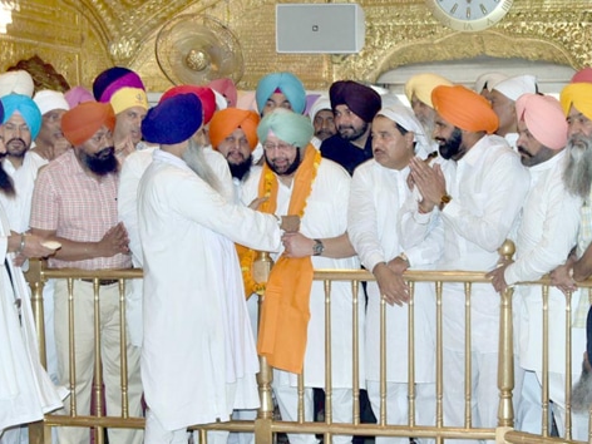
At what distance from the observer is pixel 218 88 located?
7262 millimetres

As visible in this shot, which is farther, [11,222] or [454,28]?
[454,28]

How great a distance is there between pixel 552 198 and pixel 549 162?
0.87ft

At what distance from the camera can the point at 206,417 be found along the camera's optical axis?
16.1 feet

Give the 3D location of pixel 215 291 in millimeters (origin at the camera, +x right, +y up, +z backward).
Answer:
(-334, -288, -4929)

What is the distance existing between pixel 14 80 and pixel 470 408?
3297 mm

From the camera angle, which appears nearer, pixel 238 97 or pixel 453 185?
pixel 453 185

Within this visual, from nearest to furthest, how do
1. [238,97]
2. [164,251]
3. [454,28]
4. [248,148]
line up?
[164,251] → [248,148] → [238,97] → [454,28]

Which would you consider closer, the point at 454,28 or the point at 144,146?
the point at 144,146

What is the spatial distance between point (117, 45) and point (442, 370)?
7054mm

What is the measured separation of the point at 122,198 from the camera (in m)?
5.55

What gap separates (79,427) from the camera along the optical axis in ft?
18.1

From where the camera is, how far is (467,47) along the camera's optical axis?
10.5m

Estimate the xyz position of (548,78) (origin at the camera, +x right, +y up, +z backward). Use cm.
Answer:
(221, 126, -1042)

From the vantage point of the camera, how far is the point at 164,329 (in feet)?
16.0

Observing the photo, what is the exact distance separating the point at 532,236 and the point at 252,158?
5.64ft

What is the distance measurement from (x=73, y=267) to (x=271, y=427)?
1.19 meters

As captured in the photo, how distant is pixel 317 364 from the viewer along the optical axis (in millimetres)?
5285

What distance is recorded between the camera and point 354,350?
508 centimetres

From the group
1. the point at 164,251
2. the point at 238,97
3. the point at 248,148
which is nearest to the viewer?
the point at 164,251

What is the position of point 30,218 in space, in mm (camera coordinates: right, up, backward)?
(-1251, 15, -5628)

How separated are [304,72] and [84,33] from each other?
2.13 m

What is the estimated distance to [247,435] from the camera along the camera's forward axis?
589 cm
